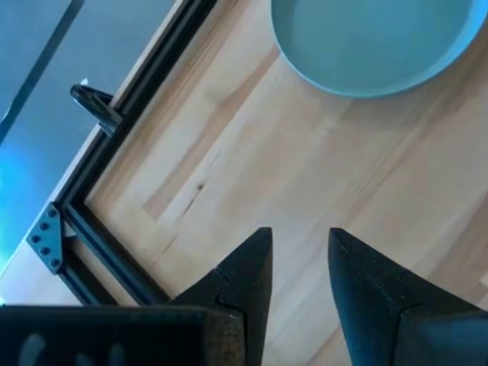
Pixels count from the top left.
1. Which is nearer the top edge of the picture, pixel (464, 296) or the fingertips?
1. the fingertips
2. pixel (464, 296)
1
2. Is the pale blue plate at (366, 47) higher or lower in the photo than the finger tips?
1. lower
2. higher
2
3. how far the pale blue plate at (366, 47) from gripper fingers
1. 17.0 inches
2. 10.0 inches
2
